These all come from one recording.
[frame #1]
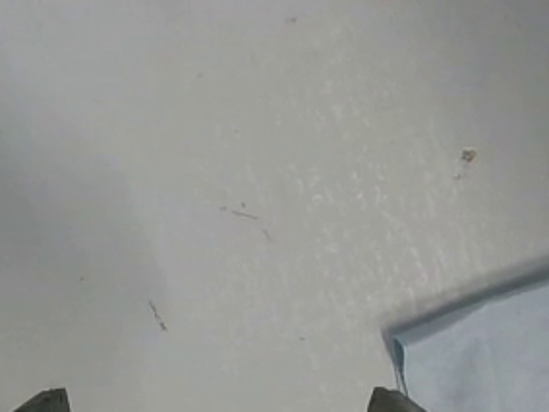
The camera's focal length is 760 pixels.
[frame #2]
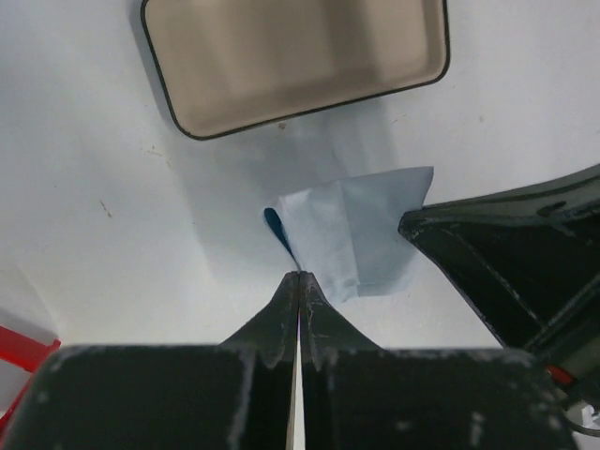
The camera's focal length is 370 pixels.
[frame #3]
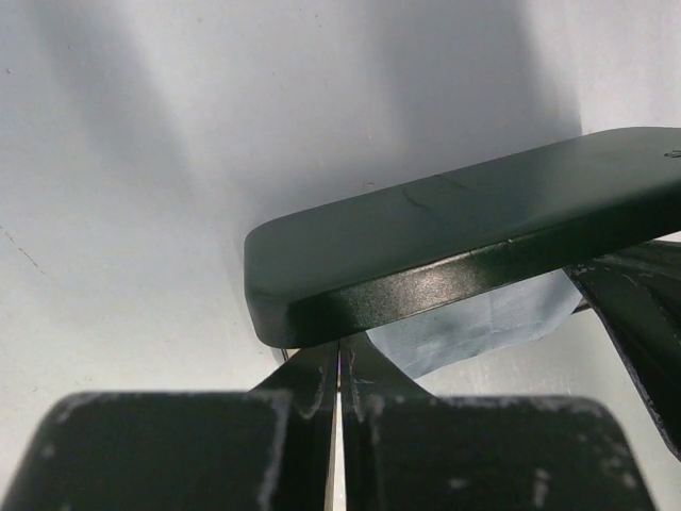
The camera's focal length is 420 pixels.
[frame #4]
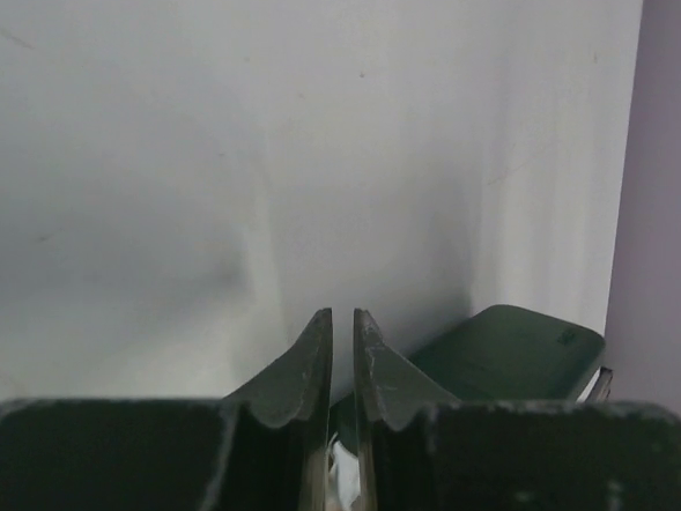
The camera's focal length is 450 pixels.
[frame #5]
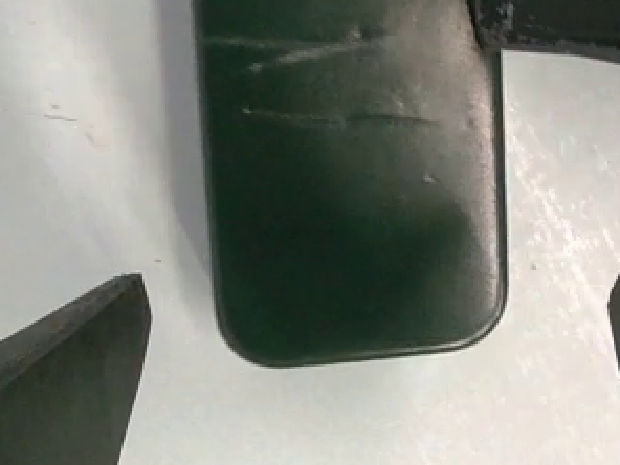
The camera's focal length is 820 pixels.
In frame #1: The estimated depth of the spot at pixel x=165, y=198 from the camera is 8.3 inches.
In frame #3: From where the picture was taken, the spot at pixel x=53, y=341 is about 6.5 inches away.
